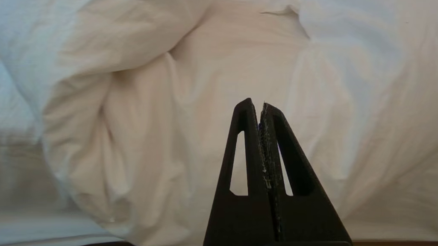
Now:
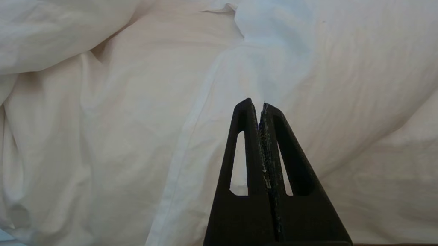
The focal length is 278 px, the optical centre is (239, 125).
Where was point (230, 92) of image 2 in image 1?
[319, 91]
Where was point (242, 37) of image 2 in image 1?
[307, 38]
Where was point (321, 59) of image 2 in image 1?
[412, 58]
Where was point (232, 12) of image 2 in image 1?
[293, 13]
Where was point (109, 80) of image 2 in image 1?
[197, 78]
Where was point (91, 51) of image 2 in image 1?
[169, 50]
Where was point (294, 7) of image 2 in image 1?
[369, 9]
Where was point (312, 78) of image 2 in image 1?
[405, 77]
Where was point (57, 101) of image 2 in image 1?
[149, 98]
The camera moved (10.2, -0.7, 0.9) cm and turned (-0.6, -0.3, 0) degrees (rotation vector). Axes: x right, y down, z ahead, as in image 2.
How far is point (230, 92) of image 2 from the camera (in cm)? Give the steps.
In image 1: (319, 91)
Lens distortion: small
Without the rotation = (319, 91) rotated by (0.6, 0.3, 0) degrees = (321, 88)
Parallax in x = 321 - 230 = 91 px
Pixels from centre = 321 - 239 = 82 px
Depth = (focal length * move right - pixels from centre * move ahead) / parallax = (278 * 10.2 - 82 * 0.9) / 91 = (2835.6 - 73.8) / 91 = 2761.8 / 91 = 30.3 cm
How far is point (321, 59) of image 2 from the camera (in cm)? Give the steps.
In image 1: (412, 58)
Lens distortion: small
Without the rotation = (412, 58) rotated by (0.6, 0.3, 0) degrees = (414, 55)
Parallax in x = 414 - 321 = 93 px
Pixels from centre = 414 - 239 = 175 px
Depth = (focal length * move right - pixels from centre * move ahead) / parallax = (278 * 10.2 - 175 * 0.9) / 93 = (2835.6 - 157.5) / 93 = 2678.1 / 93 = 28.8 cm
